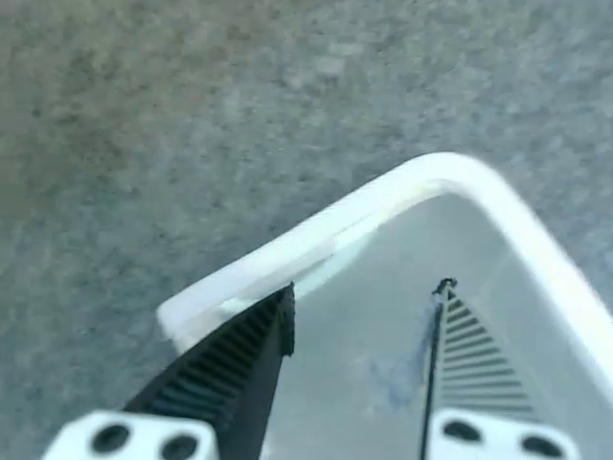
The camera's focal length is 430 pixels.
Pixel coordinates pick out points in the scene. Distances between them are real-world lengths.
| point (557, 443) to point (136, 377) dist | 0.27 meters |
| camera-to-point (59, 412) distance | 0.30 meters |
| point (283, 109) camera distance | 0.30 meters |
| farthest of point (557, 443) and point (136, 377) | point (136, 377) |
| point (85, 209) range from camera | 0.33 meters |
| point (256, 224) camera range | 0.29 meters |
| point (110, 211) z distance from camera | 0.33 meters |
